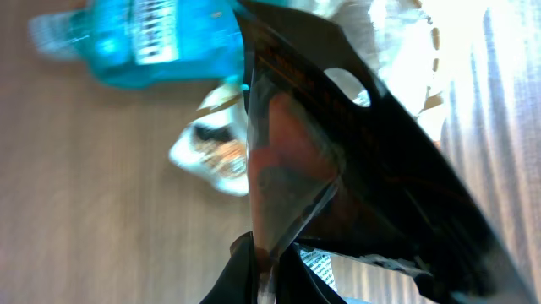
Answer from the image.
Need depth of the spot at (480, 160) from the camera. 210 mm.
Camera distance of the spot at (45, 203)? 245 mm.
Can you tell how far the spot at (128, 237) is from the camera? 234 mm.
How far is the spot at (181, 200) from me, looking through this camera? 233 mm.
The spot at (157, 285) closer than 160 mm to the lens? No.
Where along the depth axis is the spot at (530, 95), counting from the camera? 210 mm.
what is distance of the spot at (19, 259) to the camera 241 mm.
